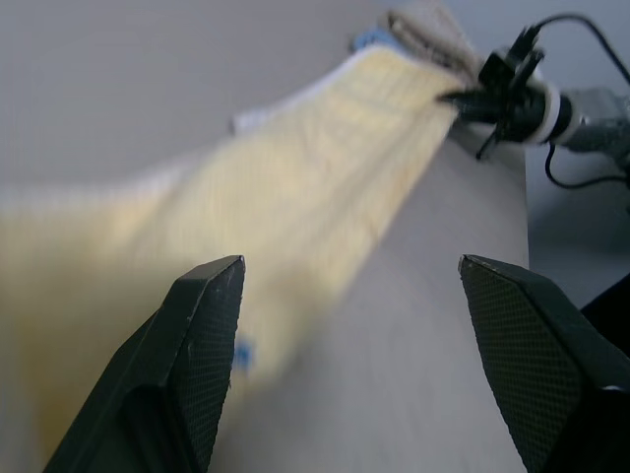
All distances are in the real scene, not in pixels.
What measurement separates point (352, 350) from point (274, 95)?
0.214 m

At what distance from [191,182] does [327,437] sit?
0.429 feet

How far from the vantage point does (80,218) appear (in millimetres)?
153

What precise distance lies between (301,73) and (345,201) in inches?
7.19

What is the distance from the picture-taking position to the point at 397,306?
0.209 metres

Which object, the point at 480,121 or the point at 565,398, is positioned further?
the point at 480,121

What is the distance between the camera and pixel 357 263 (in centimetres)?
21.5

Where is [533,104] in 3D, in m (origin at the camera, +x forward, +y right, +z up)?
(0.392, 0.221, 0.136)

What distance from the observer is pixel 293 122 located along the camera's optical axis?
10.48 inches

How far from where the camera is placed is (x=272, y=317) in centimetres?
16.1

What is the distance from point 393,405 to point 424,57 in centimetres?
42.2

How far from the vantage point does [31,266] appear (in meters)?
0.133

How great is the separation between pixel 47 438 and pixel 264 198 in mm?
130

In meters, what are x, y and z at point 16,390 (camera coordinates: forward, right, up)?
(0.108, -0.085, -0.043)

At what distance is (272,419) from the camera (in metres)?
0.138

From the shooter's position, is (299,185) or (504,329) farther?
(299,185)

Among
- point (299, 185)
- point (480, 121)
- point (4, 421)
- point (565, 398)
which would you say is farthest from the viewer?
point (480, 121)

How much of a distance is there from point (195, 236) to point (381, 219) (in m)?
0.126

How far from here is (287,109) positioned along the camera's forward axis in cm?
28.7

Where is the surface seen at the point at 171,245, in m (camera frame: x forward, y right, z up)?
(0.161, -0.060, -0.003)

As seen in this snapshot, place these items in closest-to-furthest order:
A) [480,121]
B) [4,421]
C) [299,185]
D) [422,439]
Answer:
[4,421] < [422,439] < [299,185] < [480,121]

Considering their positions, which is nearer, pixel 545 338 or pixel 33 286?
pixel 545 338

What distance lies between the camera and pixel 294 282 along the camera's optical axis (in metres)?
0.178
